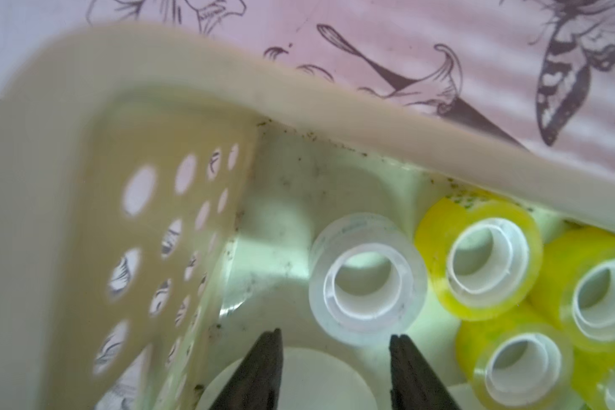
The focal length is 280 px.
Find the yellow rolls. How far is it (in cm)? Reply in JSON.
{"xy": [431, 242], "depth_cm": 11.6}
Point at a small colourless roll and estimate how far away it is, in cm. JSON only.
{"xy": [366, 329], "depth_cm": 12.8}
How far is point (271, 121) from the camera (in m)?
0.111
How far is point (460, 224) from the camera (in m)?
0.109
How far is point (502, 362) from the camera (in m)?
0.142
